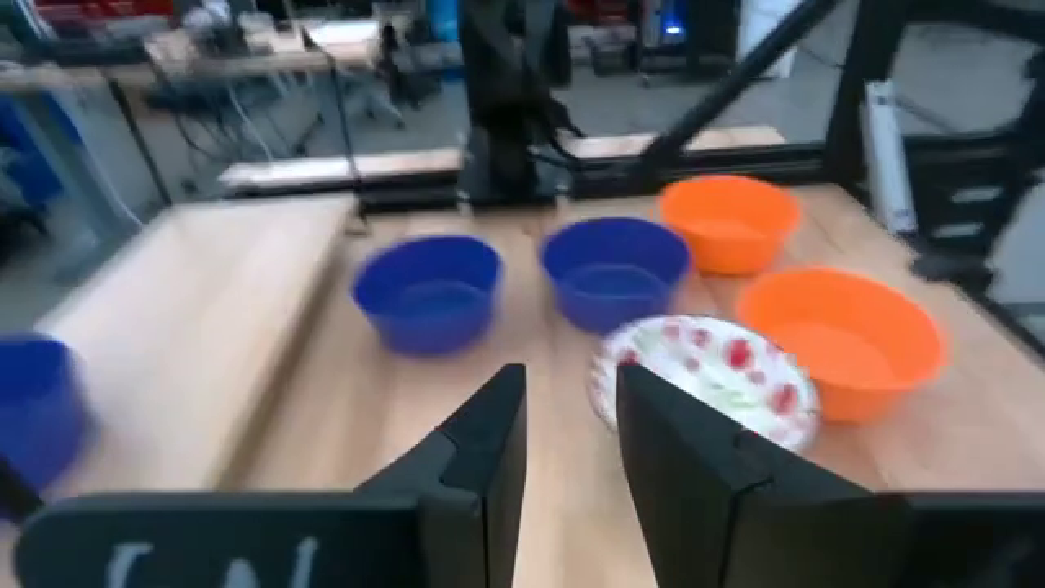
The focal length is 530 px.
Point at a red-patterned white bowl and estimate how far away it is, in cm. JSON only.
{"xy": [720, 361], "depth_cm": 33.9}
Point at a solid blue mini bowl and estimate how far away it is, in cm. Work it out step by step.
Location: (426, 283)
Edge pixels: (353, 295), (495, 295)
Apparent span = 495 - 353 = 142 px
Real span ~ 11.4 cm
Distance from the camera = focal length * real span / apparent span = 530 * 11.4 / 142 = 42.5 cm
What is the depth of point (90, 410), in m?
0.32
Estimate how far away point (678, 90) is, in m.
3.32
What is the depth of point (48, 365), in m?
0.31
